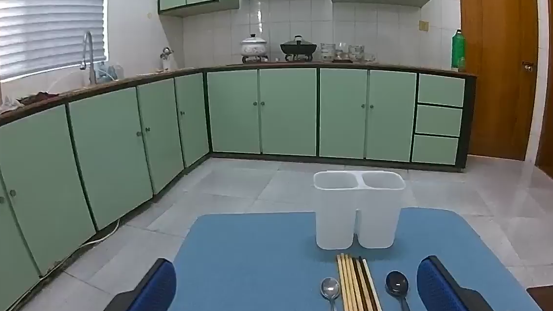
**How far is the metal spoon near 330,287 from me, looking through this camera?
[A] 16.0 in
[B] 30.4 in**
A

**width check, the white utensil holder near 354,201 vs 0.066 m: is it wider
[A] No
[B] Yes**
B

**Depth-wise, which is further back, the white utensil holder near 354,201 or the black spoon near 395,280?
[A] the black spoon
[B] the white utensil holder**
B

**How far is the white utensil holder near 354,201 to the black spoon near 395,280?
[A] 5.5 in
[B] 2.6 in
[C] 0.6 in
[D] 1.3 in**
A

